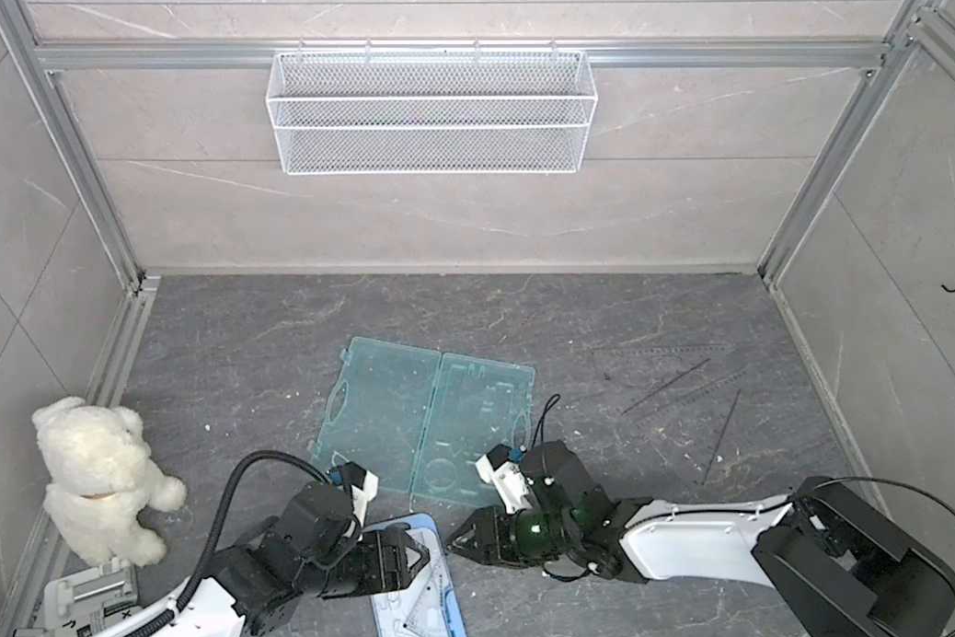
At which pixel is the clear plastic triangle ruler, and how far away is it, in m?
(685, 418), 1.041 m
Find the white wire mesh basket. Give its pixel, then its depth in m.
(478, 121), 0.901 m
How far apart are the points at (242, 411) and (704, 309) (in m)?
0.80
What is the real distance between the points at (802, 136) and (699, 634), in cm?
75.9
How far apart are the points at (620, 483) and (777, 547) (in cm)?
50.1
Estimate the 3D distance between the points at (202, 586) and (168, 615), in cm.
5.2
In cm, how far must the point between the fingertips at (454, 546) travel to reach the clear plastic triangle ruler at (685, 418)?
43.1
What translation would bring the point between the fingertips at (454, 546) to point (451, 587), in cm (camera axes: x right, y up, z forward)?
-0.4, -4.8, -1.7
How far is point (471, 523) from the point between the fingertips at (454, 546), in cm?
6.5
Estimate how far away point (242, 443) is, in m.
1.01
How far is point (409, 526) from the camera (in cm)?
91.0
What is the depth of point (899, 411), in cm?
97.4
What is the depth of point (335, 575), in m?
0.70
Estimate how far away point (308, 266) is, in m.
1.27
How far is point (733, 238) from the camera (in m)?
1.23
